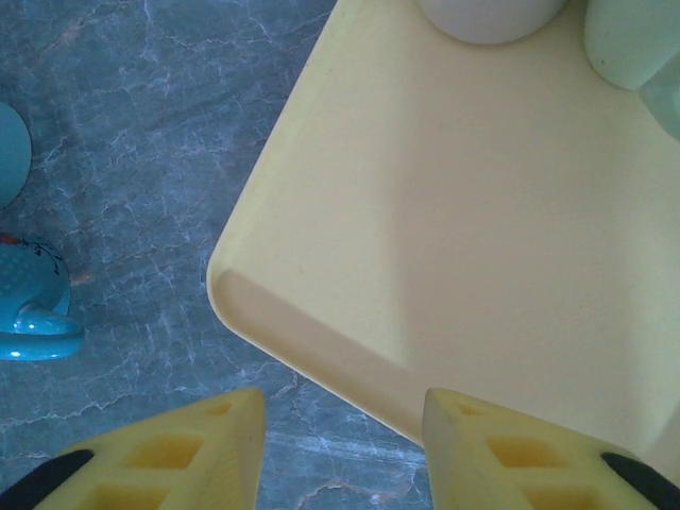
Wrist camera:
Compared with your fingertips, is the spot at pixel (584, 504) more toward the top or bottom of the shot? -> Bottom
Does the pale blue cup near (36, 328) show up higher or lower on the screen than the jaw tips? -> Higher
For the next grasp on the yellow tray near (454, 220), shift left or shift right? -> Right
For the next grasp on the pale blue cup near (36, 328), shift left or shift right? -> Left
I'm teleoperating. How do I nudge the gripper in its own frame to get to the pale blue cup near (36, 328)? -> 18.1 cm left, then 7.4 cm down, then 12.9 cm forward
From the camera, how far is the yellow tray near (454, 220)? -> 22.6 cm
